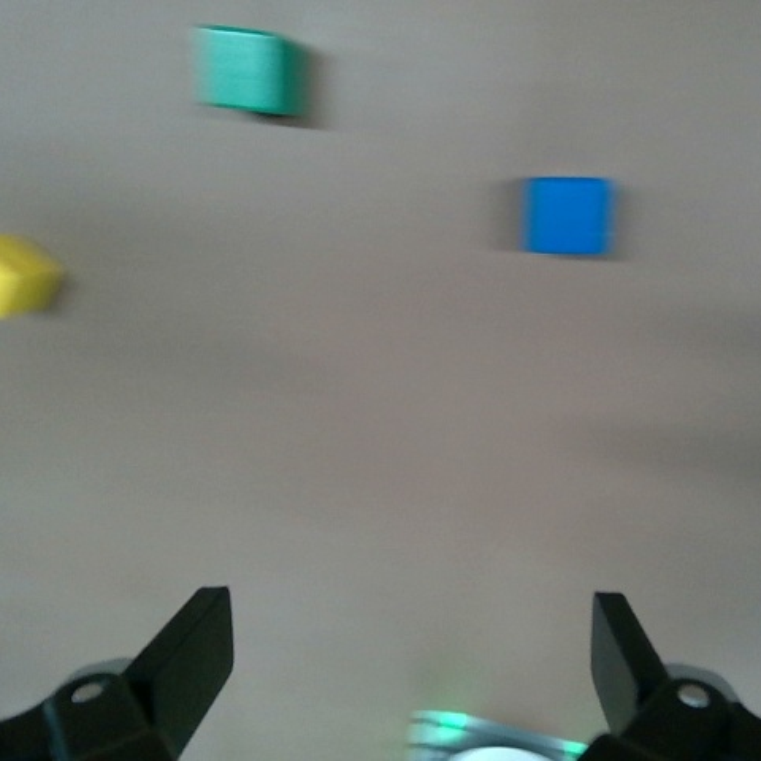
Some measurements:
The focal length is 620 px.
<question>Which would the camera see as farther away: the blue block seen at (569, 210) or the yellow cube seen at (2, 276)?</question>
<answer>The yellow cube.</answer>
